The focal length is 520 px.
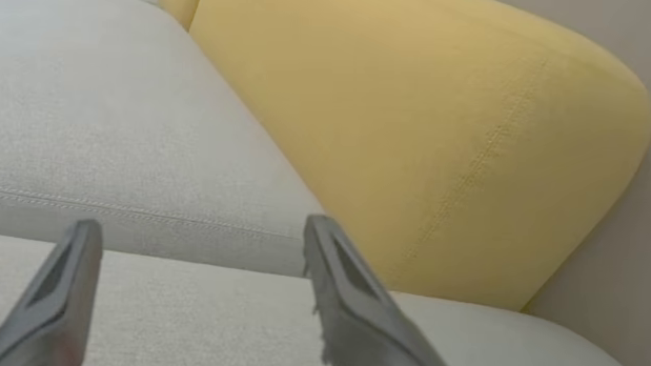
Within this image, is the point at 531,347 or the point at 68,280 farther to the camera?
the point at 531,347

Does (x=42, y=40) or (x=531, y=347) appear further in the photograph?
(x=42, y=40)

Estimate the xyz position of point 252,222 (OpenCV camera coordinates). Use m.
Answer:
(-0.088, 0.048, 0.629)

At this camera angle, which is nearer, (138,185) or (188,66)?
(138,185)

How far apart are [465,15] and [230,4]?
0.719 meters

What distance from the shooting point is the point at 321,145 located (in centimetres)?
88.1

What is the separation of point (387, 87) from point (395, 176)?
137 mm

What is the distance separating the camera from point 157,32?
1.106 m

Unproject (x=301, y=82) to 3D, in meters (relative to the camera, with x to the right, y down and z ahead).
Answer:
(-0.046, -0.185, 0.969)

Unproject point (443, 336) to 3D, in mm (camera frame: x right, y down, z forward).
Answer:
(110, 148, 533)

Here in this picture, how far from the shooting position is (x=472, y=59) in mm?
707

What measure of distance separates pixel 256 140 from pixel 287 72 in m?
0.237

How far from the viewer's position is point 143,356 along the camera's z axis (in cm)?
31.1

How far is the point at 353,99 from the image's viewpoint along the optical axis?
0.843 m

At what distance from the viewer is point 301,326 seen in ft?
1.409

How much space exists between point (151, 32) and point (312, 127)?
18.04 inches

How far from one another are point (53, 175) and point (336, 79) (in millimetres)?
521

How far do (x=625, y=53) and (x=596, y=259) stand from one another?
317 mm

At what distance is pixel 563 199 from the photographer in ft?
2.461

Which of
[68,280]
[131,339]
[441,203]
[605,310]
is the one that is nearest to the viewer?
[68,280]

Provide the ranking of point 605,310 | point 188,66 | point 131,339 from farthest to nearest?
point 188,66
point 605,310
point 131,339

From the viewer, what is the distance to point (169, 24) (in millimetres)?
1293

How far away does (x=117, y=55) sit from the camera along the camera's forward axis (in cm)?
82.7
